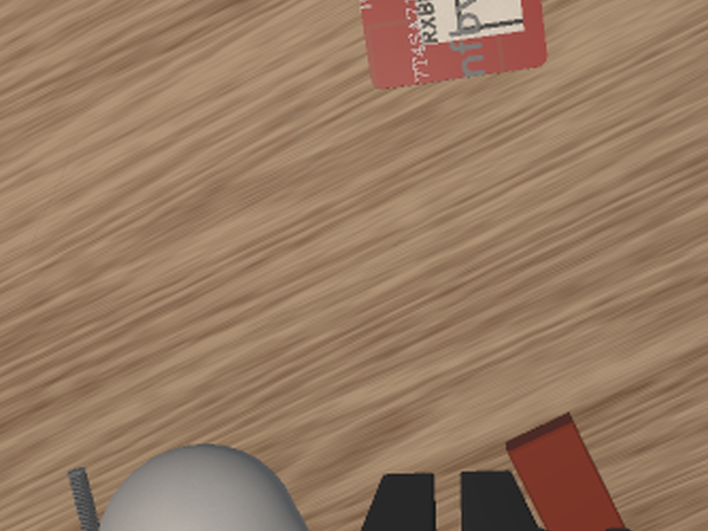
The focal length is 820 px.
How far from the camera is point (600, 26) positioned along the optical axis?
245 mm

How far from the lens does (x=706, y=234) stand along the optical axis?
245 millimetres

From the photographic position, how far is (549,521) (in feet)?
0.81

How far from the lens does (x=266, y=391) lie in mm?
269

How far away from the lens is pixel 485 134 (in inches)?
9.93

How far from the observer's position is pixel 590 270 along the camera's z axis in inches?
9.90

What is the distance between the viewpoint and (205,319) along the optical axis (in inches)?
10.63

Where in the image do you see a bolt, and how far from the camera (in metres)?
(88,525), 0.274 metres

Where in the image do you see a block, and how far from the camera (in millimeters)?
(564, 481), 246 millimeters
